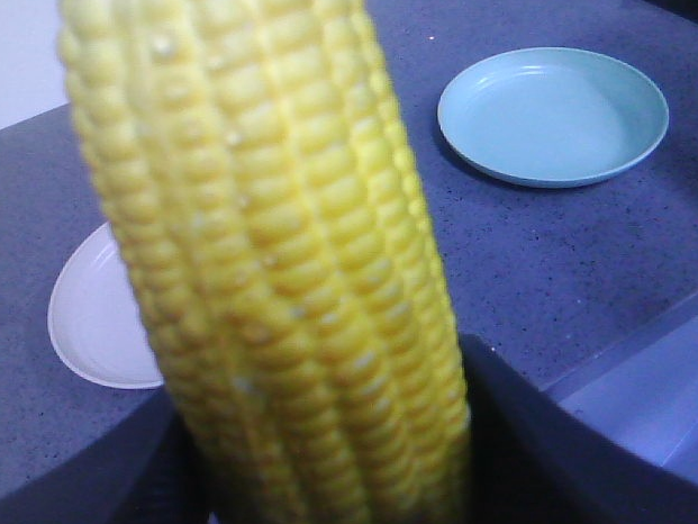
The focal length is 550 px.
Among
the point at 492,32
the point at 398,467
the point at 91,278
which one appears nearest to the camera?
the point at 398,467

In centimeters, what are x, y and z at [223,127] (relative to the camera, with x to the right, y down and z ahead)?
(-1.5, -1.6, 6.7)

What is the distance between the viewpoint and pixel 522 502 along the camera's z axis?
0.081 m

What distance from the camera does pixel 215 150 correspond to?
0.067 m

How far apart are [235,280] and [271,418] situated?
0.071ft

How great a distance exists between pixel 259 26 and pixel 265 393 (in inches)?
1.89

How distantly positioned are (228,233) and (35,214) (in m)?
0.584

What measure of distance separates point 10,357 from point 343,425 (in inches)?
18.67

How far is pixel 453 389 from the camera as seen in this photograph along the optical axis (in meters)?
0.092

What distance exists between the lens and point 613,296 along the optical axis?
0.425 meters

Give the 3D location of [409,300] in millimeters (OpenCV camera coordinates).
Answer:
(9, 6, 82)

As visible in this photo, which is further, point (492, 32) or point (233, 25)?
point (492, 32)

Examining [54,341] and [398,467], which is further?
[54,341]

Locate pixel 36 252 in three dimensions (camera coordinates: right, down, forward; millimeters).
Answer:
(-299, -9, 531)

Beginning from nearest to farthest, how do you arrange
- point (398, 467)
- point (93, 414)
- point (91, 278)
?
point (398, 467) < point (93, 414) < point (91, 278)

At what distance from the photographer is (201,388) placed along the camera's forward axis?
0.081 meters

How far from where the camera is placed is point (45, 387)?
439 mm

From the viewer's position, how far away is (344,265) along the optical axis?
0.075 m

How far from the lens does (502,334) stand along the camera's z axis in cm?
41.3

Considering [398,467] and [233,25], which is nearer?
[233,25]

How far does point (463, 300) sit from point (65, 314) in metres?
0.320

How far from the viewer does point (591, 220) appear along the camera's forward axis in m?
0.469
